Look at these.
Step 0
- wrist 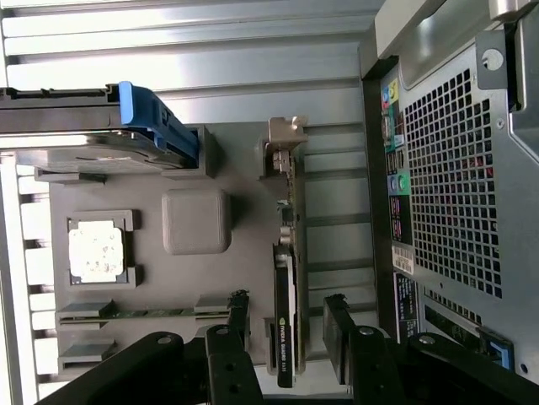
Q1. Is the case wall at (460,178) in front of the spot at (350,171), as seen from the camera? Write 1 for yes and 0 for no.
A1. 1

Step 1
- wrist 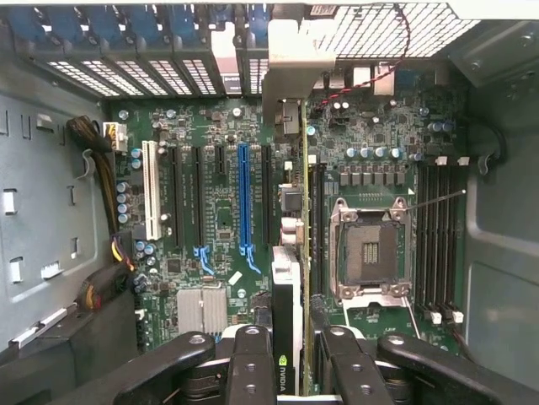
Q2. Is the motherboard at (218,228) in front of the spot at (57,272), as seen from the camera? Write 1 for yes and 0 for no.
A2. 0

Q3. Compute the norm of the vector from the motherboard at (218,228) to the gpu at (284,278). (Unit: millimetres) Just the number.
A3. 180

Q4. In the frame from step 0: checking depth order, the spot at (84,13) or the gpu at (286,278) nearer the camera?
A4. gpu at (286,278)

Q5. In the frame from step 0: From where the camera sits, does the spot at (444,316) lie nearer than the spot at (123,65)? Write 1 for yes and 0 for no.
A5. 1

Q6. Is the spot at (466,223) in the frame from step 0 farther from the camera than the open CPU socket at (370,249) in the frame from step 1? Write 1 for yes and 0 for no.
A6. 0

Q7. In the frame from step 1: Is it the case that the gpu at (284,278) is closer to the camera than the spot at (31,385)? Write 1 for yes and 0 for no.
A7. 1

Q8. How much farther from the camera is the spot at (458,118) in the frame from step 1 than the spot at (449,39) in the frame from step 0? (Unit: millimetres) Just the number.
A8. 130

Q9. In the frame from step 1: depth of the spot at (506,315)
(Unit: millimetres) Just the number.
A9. 265

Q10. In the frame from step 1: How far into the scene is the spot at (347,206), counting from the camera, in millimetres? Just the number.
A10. 305

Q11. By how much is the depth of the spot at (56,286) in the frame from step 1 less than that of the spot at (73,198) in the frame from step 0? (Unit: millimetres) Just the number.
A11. 63

